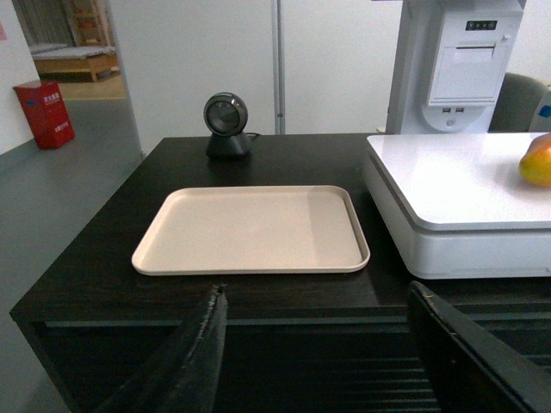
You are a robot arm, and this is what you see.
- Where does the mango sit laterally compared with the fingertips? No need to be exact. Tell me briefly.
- Just about 28 centimetres right.
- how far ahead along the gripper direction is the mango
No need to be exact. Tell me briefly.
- 29 centimetres forward.
